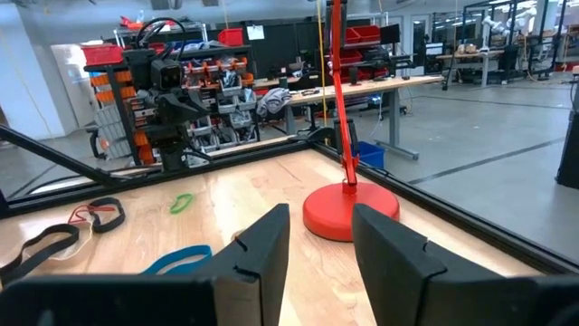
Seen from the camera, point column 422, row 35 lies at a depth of 508.4 cm.
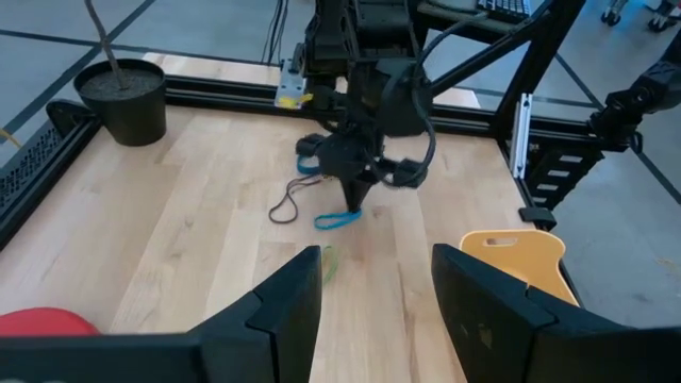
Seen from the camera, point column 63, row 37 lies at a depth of 230.1 cm.
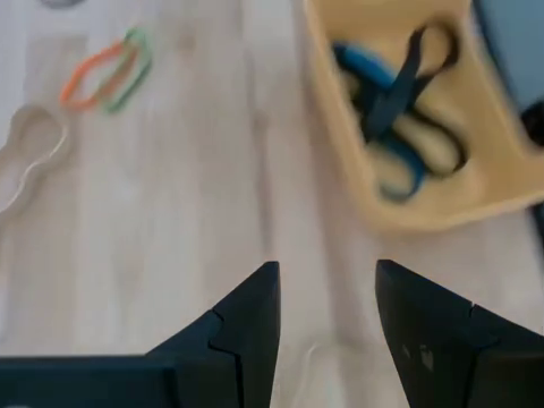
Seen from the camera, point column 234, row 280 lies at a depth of 28.1 cm.
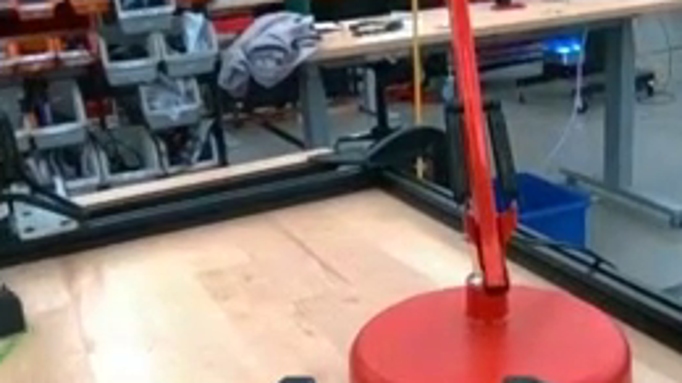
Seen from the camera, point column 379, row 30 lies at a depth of 260.6 cm.
